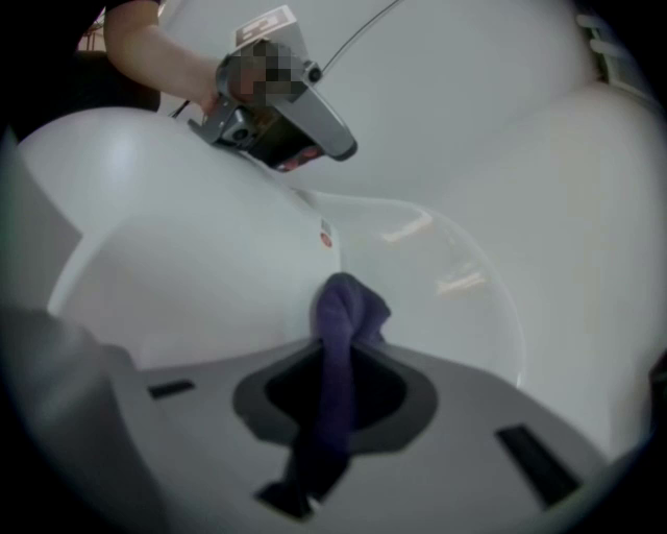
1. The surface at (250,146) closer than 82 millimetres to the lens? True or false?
False.
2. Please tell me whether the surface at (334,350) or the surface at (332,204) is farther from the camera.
When the surface at (334,350) and the surface at (332,204) are compared by camera distance, the farther is the surface at (332,204).
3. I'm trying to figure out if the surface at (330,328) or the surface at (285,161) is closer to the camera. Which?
Out of the surface at (330,328) and the surface at (285,161), closest to the camera is the surface at (330,328).
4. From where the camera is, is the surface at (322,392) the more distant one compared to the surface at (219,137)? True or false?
False.
